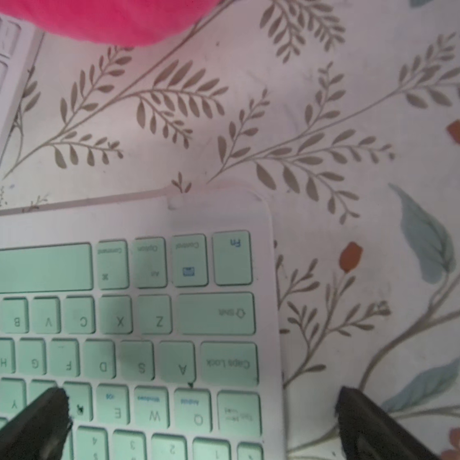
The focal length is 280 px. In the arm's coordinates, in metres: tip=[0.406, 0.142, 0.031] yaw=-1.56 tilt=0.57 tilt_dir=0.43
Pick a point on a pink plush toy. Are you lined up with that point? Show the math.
Pink plush toy: pixel (129, 23)
Spot straight below the gripper: (215, 386)
Offset right in the picture ≈ -0.022 m
Offset up in the picture ≈ 0.117 m
Picture right, in the arm's axes = (cos(yaw), sin(yaw)) = (cos(-1.56), sin(-1.56)) = (0.011, -1.000)
Picture up, in the arm's axes = (-sin(yaw), cos(yaw)) = (1.000, 0.011)
Move = offset right × picture right + offset up × picture up = -0.022 × (0.011, -1.000) + 0.117 × (1.000, 0.011) = (0.117, 0.023) m
Target = tip + move = (0.406, 0.142) + (0.117, 0.023) = (0.523, 0.165) m
Distance to move = √(0.117² + 0.023²) = 0.119 m
Lined up (within 0.02 m)? 0.119 ≥ 0.02, so no
